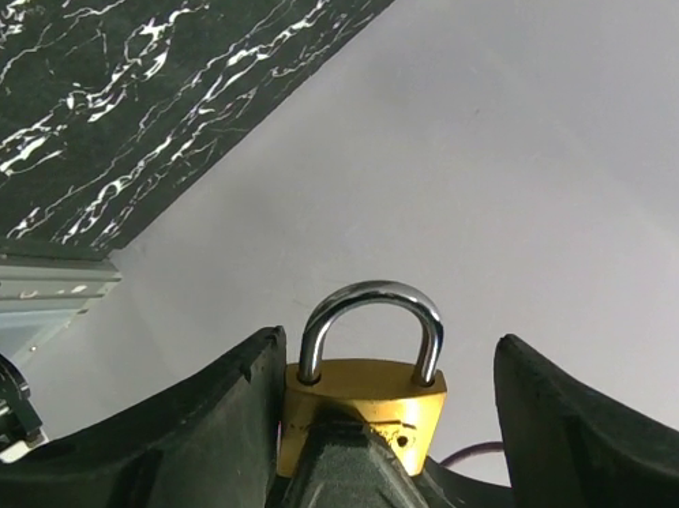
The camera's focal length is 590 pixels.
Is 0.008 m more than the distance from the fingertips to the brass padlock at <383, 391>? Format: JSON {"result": false}
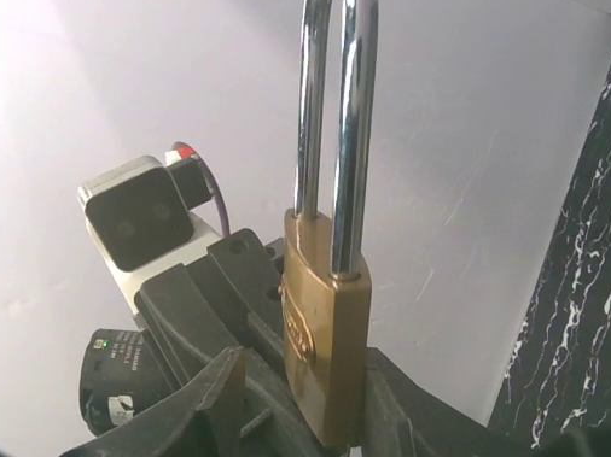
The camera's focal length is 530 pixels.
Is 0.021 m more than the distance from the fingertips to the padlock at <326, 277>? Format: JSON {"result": false}
